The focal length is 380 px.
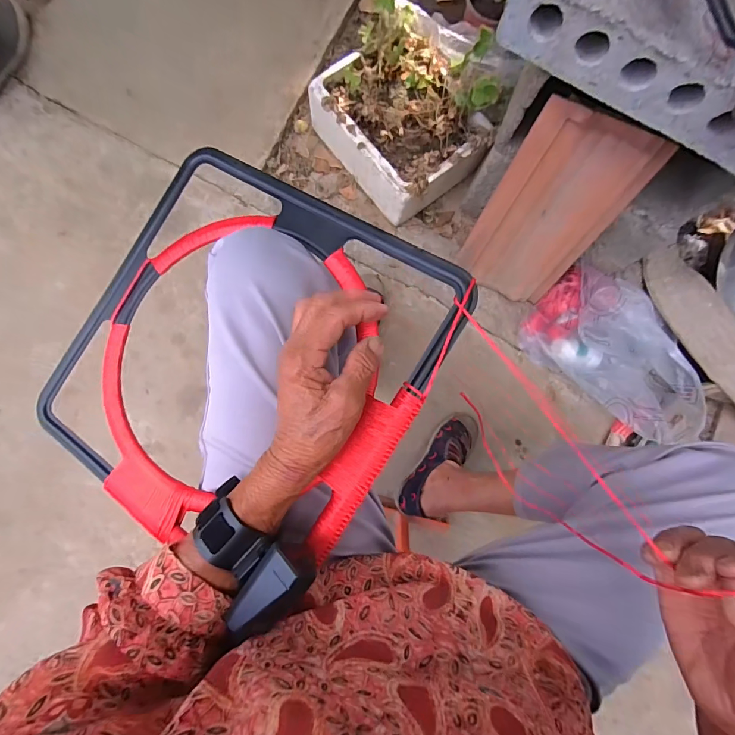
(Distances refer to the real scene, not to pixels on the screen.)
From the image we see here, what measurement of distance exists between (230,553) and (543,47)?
25.92 inches

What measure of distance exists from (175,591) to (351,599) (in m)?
0.128

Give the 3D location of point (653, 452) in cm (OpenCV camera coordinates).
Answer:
(34.0, 10.3, 45.2)

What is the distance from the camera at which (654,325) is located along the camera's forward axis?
746mm

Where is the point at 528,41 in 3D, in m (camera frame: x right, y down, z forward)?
(0.198, -0.400, 0.501)

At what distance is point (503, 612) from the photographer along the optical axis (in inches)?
12.88

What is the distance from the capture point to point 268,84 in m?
0.868

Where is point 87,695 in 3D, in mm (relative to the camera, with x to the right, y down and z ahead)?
(-173, 203, 217)

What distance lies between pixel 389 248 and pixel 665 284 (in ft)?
2.818

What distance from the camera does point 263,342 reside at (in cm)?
30.0

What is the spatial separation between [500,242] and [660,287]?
428mm

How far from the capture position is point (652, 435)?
0.759 meters

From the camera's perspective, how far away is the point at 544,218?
0.719m

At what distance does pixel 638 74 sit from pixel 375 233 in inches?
16.73

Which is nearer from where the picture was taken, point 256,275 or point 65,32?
point 256,275

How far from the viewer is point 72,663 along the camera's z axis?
0.224 m

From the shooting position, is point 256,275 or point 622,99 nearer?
point 256,275

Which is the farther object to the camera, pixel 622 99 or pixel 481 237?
pixel 481 237

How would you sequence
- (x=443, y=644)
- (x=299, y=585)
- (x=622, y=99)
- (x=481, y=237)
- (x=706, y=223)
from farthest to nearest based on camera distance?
(x=706, y=223) > (x=481, y=237) > (x=622, y=99) > (x=443, y=644) > (x=299, y=585)

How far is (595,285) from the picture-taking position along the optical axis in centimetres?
77.4

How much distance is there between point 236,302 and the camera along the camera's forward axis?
298mm

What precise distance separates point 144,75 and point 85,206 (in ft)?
0.998

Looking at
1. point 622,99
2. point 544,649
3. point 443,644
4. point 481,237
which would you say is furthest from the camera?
point 481,237
